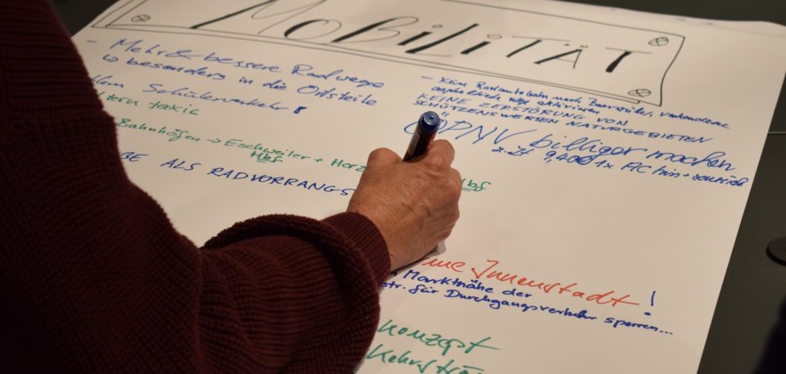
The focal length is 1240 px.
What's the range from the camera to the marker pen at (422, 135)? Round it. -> Around 113cm.
